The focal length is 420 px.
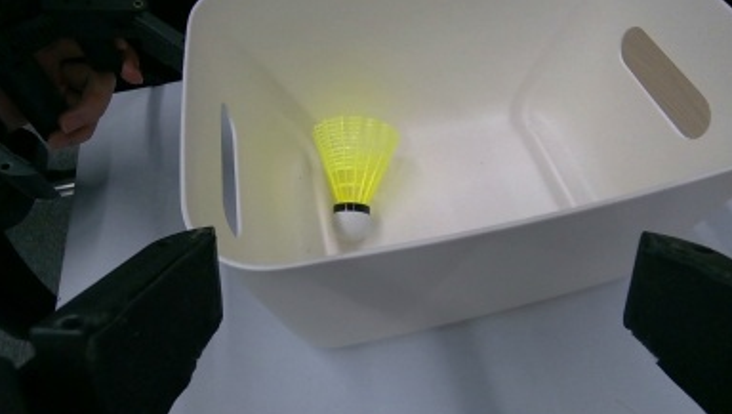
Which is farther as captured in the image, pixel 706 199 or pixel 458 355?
pixel 458 355

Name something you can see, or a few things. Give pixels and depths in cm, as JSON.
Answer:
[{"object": "yellow shuttlecock", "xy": [355, 161], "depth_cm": 28.9}, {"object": "bin", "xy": [471, 239], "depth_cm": 14.1}]

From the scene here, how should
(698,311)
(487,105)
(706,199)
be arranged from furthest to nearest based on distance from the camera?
(487,105) > (706,199) > (698,311)

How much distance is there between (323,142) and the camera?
11.57 inches

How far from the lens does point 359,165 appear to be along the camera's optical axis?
289mm

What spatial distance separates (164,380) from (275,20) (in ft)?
0.770

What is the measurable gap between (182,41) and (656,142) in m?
0.279

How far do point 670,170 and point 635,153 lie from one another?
2.9 centimetres

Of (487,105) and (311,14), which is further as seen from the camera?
(487,105)

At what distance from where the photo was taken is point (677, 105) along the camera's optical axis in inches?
14.23

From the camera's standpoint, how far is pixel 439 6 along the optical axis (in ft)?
0.894

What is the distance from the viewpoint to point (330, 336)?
0.227 metres

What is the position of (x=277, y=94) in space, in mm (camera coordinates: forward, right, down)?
(292, -62, -79)

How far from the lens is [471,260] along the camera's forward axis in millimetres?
159

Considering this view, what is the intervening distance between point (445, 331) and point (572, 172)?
0.533 ft

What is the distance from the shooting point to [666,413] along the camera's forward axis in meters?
0.234

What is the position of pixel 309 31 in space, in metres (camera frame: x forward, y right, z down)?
(0.267, -0.036, -0.113)

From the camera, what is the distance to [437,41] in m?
0.293
